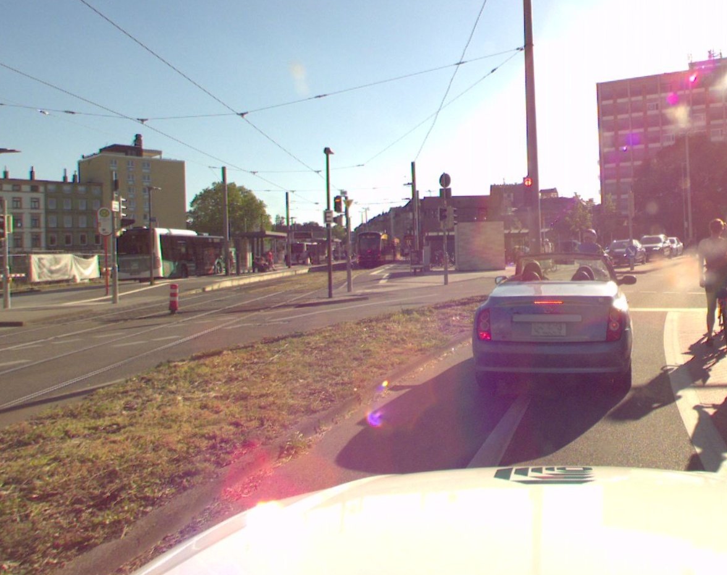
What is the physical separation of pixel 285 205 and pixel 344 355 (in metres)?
53.3

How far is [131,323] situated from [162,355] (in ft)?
21.1

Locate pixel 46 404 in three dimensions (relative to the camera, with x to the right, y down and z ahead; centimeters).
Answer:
(-318, 118, 779)

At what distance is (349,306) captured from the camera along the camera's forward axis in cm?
1689

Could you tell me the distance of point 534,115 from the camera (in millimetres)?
15661

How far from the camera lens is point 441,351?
328 inches

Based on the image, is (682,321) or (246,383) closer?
(246,383)

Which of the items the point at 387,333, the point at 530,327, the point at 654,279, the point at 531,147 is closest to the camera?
the point at 530,327

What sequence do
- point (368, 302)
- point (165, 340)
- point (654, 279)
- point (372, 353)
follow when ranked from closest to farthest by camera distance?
point (372, 353), point (165, 340), point (368, 302), point (654, 279)

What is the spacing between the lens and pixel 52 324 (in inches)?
709

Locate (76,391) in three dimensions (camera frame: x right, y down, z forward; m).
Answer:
(-3.11, 1.14, 8.33)

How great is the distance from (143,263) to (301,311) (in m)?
24.1

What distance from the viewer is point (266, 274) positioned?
4334 cm

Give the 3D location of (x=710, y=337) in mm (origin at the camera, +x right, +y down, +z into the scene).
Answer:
(4890, 763, 7627)

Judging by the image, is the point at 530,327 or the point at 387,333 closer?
the point at 530,327

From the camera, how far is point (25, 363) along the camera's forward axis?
36.7 ft

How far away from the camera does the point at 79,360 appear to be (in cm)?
1090

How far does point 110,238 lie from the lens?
23.9 m

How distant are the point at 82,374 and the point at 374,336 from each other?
388cm

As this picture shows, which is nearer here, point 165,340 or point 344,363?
point 344,363

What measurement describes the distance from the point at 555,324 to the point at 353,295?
15915 mm

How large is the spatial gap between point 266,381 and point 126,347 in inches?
237

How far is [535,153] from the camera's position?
618 inches
